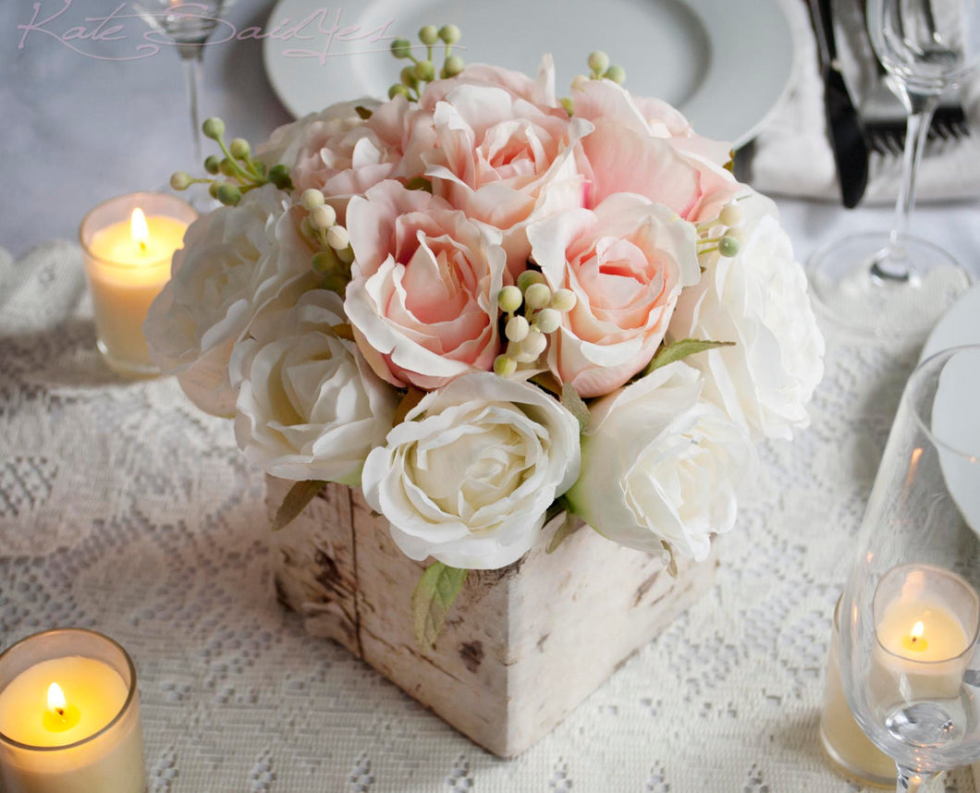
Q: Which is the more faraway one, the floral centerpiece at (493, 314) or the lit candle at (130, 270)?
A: the lit candle
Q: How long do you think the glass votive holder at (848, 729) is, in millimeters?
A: 70mm
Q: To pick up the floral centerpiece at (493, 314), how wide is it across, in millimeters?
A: 214mm
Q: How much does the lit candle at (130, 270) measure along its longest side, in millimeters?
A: 82mm
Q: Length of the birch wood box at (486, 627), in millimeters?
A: 142mm
